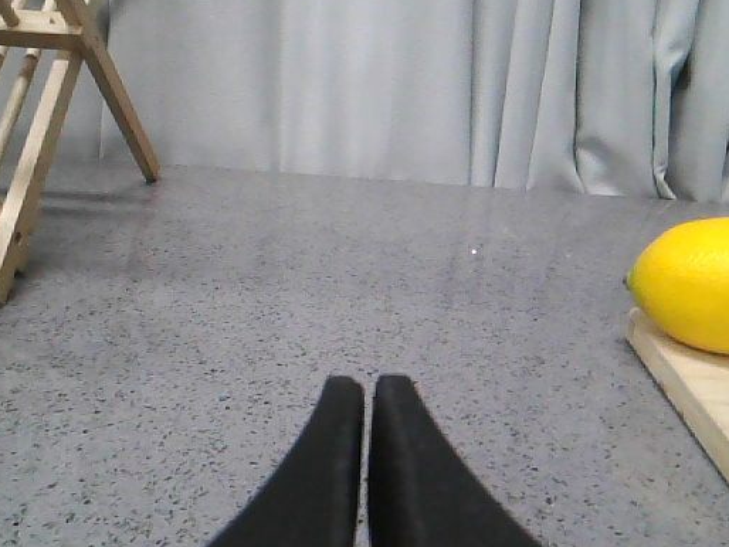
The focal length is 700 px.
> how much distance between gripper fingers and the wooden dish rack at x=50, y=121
0.381 m
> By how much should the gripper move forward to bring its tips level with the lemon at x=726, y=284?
0.192 m
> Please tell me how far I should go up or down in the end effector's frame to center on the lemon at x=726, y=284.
0.065 m down
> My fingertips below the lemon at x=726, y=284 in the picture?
yes
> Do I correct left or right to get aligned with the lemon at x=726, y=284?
right
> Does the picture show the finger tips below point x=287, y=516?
no
